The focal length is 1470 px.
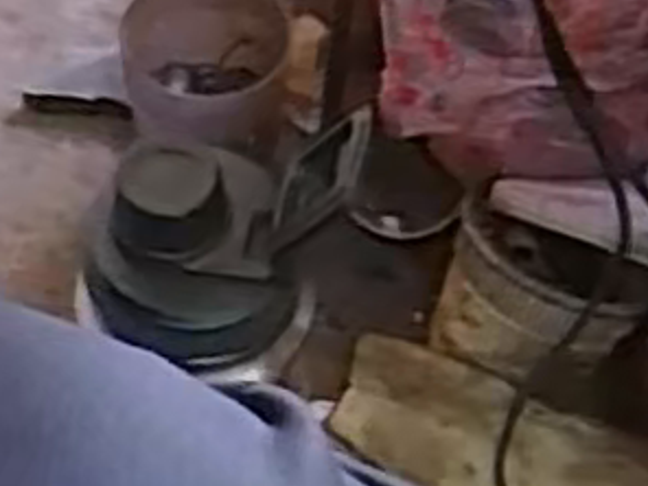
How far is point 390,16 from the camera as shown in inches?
24.50

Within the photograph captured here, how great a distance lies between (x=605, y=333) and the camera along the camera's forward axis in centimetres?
62.6

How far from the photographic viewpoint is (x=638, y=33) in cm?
64.7

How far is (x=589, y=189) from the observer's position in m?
0.643

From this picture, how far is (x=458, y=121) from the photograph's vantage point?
650 mm

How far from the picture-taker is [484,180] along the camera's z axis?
67.8 cm

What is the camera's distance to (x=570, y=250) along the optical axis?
63.7 centimetres

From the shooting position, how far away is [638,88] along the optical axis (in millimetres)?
660
